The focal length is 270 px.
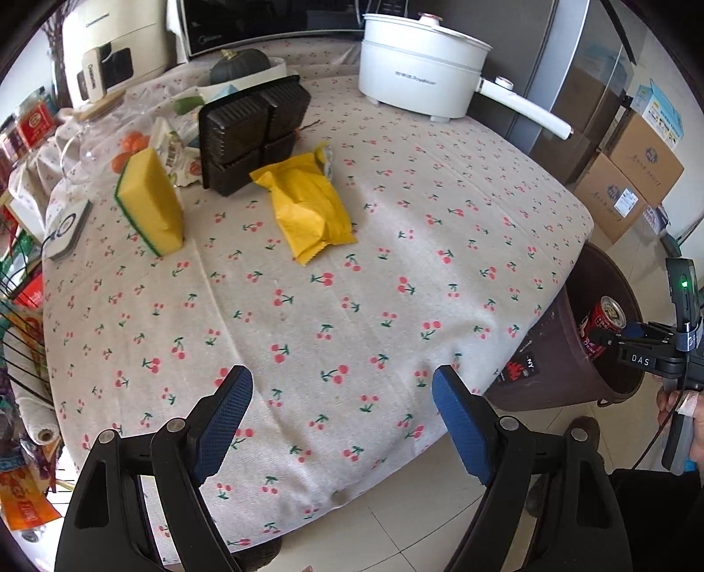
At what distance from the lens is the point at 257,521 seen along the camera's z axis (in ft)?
0.40

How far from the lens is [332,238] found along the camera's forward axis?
0.733ft

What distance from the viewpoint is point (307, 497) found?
136 mm

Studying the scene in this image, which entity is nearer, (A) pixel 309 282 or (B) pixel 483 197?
(A) pixel 309 282

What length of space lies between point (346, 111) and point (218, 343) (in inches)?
15.31

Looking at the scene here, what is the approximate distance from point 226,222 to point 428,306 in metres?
0.20

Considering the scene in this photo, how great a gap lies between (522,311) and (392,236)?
0.13 m

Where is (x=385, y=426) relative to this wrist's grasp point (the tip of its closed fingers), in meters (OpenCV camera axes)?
(0.027, 0.048, 0.027)

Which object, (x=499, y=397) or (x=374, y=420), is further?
(x=499, y=397)

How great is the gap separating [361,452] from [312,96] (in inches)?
20.61

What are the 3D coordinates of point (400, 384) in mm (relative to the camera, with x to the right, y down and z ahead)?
(37, 58, 170)

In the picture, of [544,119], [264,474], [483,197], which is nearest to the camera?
[264,474]

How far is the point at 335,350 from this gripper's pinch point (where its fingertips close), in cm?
5.3

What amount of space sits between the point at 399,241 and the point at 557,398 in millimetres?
346

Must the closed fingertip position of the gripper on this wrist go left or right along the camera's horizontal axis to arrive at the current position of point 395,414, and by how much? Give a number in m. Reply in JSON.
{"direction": "right", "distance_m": 0.033}

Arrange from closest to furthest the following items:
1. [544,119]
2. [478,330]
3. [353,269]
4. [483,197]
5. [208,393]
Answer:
[208,393], [478,330], [353,269], [483,197], [544,119]

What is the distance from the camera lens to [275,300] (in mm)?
198

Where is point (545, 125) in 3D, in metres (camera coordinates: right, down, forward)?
(0.385, -0.329, 0.328)

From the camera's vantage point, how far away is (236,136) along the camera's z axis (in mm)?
182

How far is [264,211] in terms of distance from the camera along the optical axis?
24.2cm

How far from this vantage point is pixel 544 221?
26.5cm

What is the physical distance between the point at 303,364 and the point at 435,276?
124 millimetres

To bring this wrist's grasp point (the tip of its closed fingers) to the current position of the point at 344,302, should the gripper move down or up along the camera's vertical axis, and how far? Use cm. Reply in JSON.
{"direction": "up", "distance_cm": 3.0}

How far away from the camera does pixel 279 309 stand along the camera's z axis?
19.5 centimetres

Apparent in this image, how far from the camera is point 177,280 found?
199mm

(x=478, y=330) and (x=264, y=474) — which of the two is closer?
(x=264, y=474)

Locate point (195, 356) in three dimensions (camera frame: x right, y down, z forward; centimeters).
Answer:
(-10.8, 4.3, 17.1)
